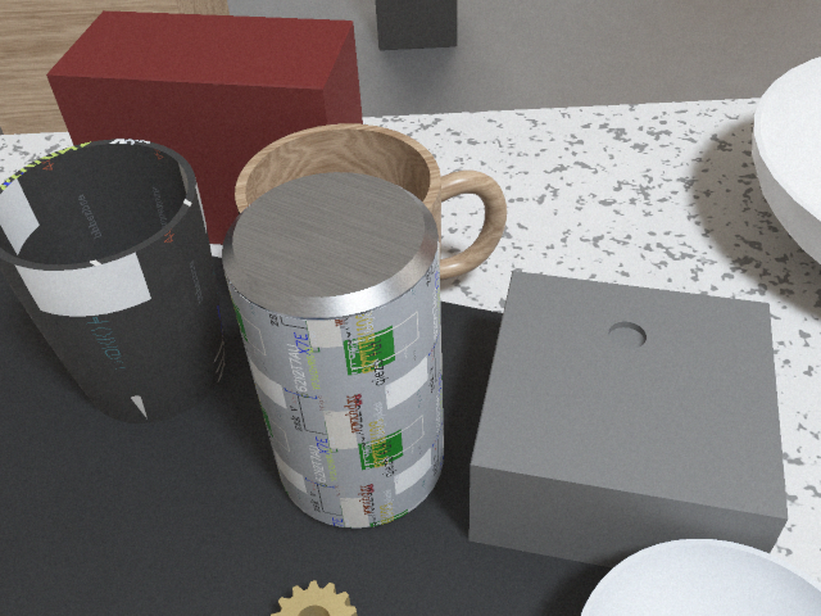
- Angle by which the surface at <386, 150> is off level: 90 deg
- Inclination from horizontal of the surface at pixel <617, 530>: 90 deg
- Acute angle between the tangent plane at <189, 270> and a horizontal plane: 87 deg
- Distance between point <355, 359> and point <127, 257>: 9.7 cm
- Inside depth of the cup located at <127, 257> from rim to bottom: 9.2 cm
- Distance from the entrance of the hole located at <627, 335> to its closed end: 0.3 cm
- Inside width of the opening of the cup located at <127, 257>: 7.2 cm
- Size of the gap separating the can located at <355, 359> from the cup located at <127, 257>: 3.7 cm
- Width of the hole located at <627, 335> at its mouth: 1.4 cm
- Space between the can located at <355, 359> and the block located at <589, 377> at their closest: 1.6 cm
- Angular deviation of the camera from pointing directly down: 45 deg
